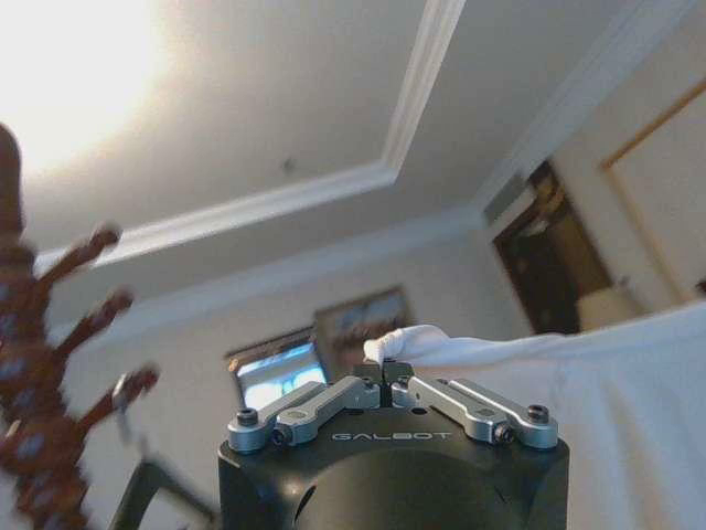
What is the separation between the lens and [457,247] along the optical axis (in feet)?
13.053

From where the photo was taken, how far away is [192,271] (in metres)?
3.228

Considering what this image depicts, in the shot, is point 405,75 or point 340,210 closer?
point 405,75

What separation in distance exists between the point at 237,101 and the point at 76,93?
0.621 metres

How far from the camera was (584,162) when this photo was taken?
266.5cm

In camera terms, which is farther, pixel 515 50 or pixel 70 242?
pixel 70 242

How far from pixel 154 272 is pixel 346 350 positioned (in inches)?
62.32

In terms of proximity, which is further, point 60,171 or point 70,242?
point 70,242

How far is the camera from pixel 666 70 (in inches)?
79.49

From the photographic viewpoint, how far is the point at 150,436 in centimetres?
318.5

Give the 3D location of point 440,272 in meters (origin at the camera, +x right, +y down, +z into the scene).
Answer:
(0.760, 0.016, 3.892)

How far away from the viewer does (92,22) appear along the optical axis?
54.58 inches

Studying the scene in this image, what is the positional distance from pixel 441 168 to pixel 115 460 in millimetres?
3197

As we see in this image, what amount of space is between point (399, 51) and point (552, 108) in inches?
50.54

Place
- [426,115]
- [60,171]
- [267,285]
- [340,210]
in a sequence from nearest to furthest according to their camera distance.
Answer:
[60,171]
[426,115]
[340,210]
[267,285]

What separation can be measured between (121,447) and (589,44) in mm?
3970

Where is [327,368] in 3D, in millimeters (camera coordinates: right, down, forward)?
(-231, 793, 3530)

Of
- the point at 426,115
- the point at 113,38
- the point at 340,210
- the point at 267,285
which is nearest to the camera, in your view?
the point at 113,38

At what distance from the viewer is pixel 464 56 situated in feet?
6.626

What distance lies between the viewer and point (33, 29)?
1.342 m

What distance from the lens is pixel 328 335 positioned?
142.23 inches

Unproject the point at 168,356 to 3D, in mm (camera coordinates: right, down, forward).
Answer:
(-1482, 678, 3427)

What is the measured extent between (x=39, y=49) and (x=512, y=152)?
2.872 meters
